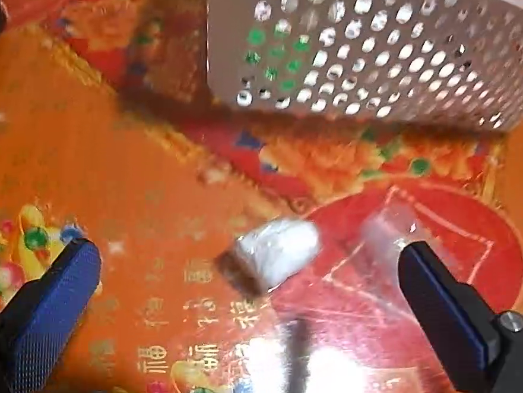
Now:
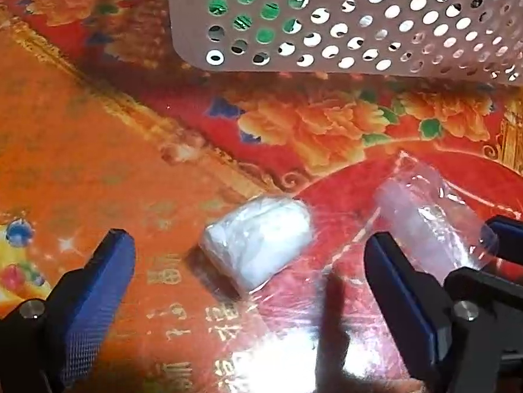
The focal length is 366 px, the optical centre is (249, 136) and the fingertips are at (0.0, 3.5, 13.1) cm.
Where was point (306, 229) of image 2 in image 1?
[314, 245]
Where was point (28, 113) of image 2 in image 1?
[75, 130]
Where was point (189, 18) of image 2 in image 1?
[226, 66]
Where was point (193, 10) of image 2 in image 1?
[231, 61]
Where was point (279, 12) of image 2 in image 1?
[301, 67]
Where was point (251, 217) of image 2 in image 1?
[273, 232]
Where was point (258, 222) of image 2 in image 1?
[278, 237]
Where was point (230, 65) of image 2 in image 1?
[256, 105]
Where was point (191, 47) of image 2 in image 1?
[225, 89]
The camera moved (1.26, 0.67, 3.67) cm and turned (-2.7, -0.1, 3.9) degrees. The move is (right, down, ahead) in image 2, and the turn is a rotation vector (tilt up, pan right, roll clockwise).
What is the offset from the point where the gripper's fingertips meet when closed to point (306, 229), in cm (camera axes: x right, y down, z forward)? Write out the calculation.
Match in image 1: (314, 245)
Lens distortion: too large to triangulate
Estimated depth ≈ 12.1 cm
Right of the camera ≈ 2.0 cm
Down from the camera ≈ 3.2 cm
Offset = (right, down, depth) − fingertips = (2.0, 3.2, 12.1) − (0.0, 3.5, 13.1) = (2.0, -0.3, -1.0) cm
Would closing now pinch that exact spot? yes
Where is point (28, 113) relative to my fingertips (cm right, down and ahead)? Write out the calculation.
Match in image 1: (75, 130)
Lens distortion: too large to triangulate
Estimated depth ≈ 17.0 cm
Right of the camera ≈ -11.9 cm
Down from the camera ≈ -1.2 cm
Offset = (right, down, depth) − fingertips = (-11.9, -1.2, 17.0) − (0.0, 3.5, 13.1) = (-11.9, -4.7, 3.9) cm
Would closing now pinch that exact spot? no
